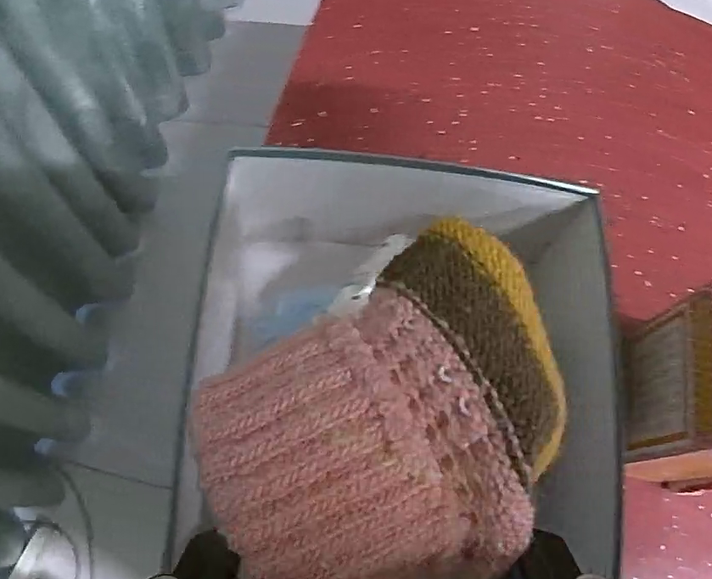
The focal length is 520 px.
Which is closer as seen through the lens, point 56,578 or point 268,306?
point 268,306

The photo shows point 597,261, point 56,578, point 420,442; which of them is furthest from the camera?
point 56,578

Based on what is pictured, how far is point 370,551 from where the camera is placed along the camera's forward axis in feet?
0.27

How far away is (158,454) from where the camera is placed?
78.7cm

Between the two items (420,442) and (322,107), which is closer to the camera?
(420,442)

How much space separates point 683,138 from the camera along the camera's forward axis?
0.41m

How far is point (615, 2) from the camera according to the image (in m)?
0.49

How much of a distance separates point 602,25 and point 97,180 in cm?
73.1

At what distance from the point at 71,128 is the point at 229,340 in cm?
55.3

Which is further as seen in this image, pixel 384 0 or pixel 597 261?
pixel 384 0

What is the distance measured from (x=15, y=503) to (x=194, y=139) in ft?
2.51

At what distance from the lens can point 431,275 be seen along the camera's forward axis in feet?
0.33

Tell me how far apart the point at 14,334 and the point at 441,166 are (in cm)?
61.8

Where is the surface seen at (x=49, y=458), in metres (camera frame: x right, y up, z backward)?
(-0.542, -0.278, -0.766)

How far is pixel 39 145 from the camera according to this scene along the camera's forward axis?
0.56 meters

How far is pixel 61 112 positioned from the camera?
0.60m

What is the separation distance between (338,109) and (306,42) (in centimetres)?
8.6

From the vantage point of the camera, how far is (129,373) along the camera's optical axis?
83.4cm

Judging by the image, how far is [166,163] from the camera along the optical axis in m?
1.00

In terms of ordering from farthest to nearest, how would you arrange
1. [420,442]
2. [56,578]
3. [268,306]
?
[56,578]
[268,306]
[420,442]

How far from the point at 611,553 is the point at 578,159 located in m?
0.31

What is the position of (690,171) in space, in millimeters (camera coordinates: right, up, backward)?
(301, 117, -398)

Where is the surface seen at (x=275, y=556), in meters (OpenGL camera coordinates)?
(-0.014, -0.046, -0.081)
